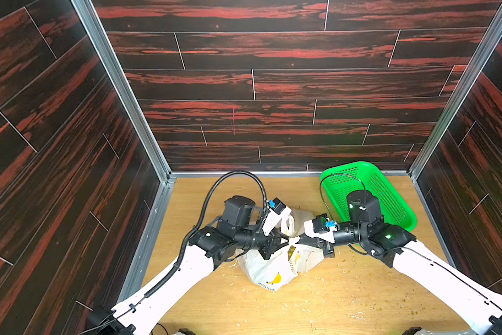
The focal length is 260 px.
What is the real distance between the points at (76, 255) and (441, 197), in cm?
128.5
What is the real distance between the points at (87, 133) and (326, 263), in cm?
86.7
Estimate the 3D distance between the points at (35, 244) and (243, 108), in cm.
72.9
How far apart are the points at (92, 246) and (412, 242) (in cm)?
87.7
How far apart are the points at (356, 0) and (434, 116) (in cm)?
54.2
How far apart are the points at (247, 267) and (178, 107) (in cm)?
64.6
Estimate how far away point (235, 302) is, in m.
0.865
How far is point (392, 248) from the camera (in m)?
0.533
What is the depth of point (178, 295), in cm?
47.9
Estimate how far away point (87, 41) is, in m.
0.772
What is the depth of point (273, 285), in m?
0.775
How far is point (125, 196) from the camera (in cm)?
96.0
